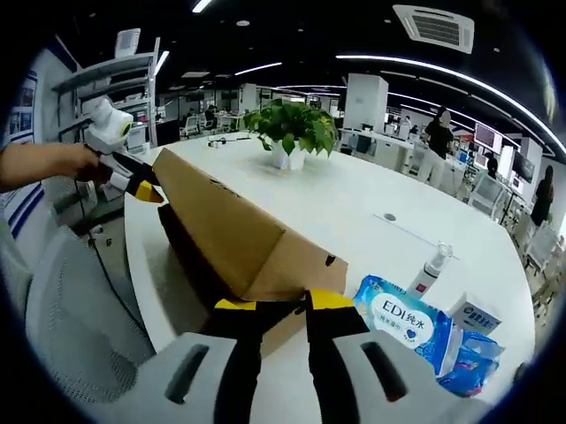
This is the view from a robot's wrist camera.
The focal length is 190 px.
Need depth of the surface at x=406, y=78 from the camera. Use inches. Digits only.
135.6
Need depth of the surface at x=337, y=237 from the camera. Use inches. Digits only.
15.4
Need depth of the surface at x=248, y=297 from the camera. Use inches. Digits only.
3.2
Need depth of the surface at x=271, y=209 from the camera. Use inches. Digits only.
18.7
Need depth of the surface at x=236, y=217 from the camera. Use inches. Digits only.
3.8
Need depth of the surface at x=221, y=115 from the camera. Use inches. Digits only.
216.5
